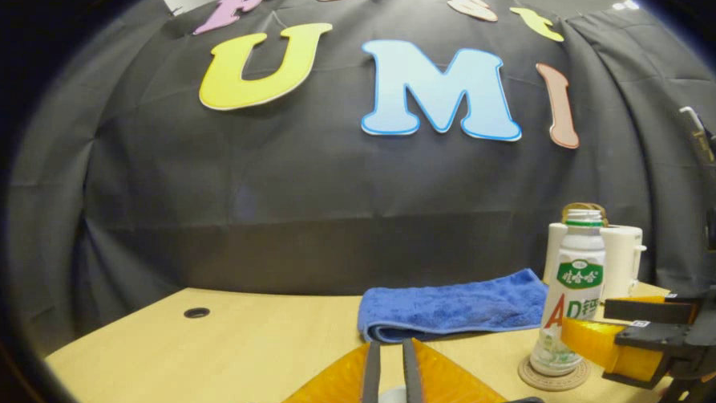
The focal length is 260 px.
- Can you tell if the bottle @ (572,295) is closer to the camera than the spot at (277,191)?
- yes
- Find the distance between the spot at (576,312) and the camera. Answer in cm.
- Roughly 15.4 cm.
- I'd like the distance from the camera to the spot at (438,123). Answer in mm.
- Around 568 mm.
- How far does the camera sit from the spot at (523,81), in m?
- That's 0.555 m.
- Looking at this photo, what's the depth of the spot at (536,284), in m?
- About 0.385 m.
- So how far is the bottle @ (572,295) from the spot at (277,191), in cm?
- It's about 57.9 cm.
